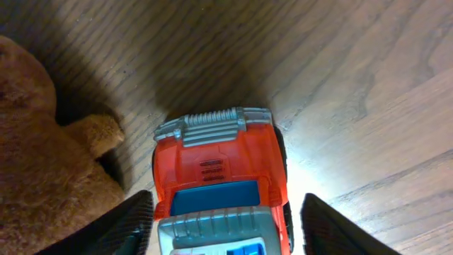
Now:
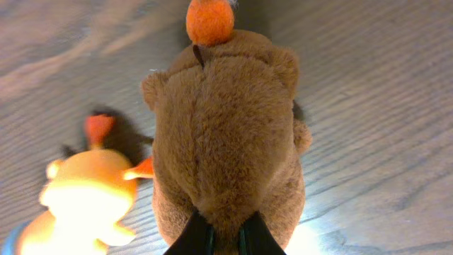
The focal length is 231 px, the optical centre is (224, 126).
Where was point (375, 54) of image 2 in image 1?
[132, 15]
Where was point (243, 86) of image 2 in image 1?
out of view
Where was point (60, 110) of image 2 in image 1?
out of view
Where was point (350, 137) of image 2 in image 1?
[151, 121]
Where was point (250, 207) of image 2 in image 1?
on the gripper
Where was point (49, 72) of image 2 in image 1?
out of view
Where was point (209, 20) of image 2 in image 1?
out of view
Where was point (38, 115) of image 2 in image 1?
out of view
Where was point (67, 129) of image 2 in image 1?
out of view
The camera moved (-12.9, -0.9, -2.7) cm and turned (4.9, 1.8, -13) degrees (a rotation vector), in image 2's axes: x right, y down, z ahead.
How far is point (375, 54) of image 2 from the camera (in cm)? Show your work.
Match in image 1: (132, 15)
Lens distortion: small
Corrected for the turn = (132, 15) rotated by (-4.9, -1.8, 13) degrees = (152, 19)
Shift in x = 152 - 375 = -223 px
Pixels from centre = 152 - 224 = -72 px
Depth = (focal length * move right - pixels from centre * move ahead) / shift = (231 * (-12.9) - (-72) * (-2.7)) / (-223) = (-2979.9 - 194.4) / (-223) = -3174.3 / (-223) = 14.2 cm
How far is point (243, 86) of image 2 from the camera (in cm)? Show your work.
Match in image 1: out of view, so can't triangulate
Depth ≈ 9.2 cm
